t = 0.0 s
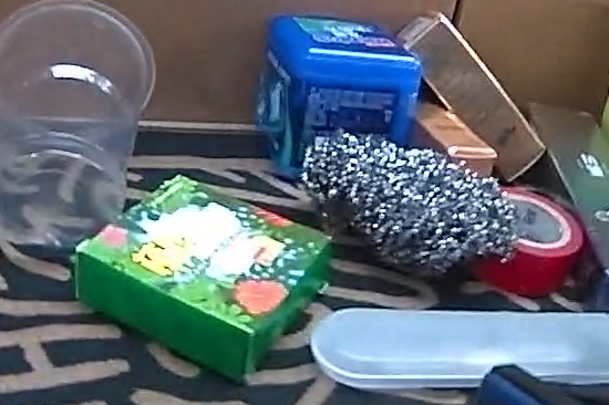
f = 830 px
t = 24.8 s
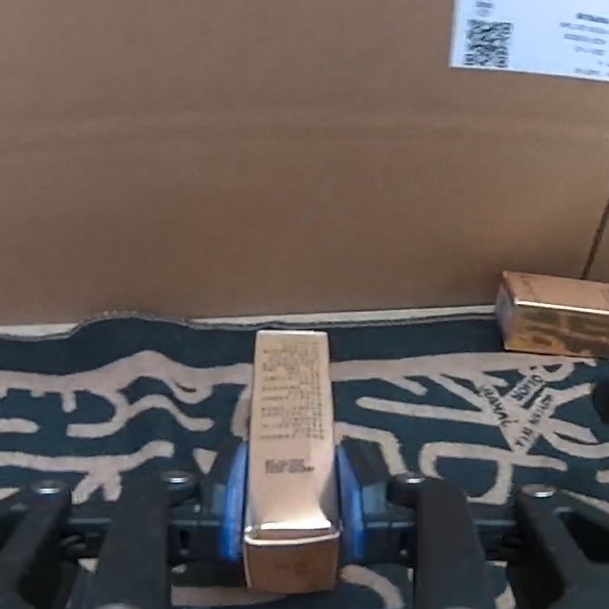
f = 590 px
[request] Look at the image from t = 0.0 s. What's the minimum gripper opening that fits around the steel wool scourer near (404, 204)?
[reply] Something like 4.3 centimetres.
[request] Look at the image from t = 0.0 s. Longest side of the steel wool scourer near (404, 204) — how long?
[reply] It's 8.1 centimetres long.
